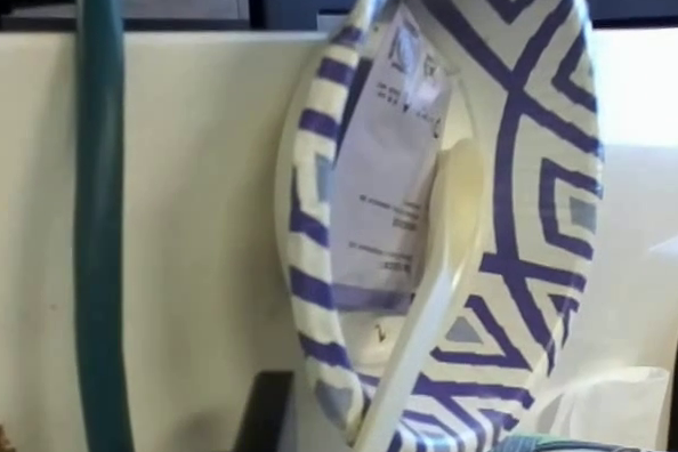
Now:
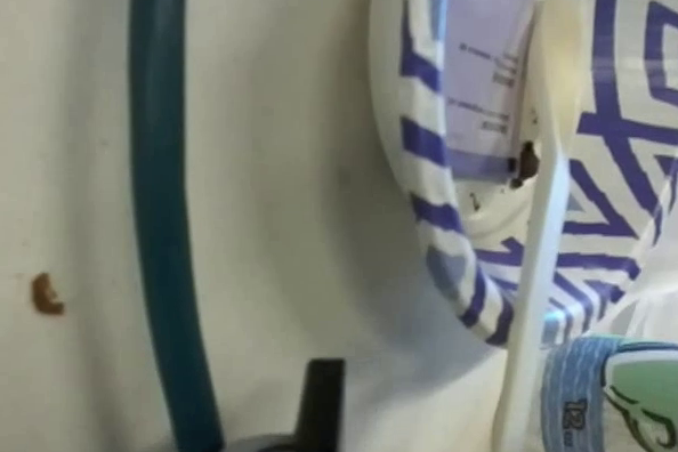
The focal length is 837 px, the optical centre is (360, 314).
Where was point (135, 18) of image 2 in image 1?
[79, 212]
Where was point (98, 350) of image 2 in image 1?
out of view
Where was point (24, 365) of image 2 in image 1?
out of view
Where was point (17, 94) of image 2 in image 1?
out of view
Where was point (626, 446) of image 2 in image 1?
out of view
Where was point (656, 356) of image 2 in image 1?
out of view
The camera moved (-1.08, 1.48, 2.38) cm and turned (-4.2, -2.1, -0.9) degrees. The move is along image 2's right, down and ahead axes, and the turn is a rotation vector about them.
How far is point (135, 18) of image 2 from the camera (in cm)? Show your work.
In image 1: (79, 212)
Lens distortion: small
Corrected for the turn = (79, 212) rotated by (4.2, 2.1, 0.9) degrees = (112, 146)
Shift in y = 146 − 18 = 128 px
Pixels from centre = 146 − 314 = -168 px
Depth = (focal length × move down − pixels from centre × move ahead) ÷ shift = (837 × 1.48 − (-168) × 2.38) ÷ 128 = (1238.76 − (-399.84)) ÷ 128 = 1638.6 ÷ 128 = 12.8 cm
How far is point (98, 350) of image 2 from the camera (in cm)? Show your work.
In image 1: out of view, so can't triangulate
Estimated depth ≈ 14.9 cm
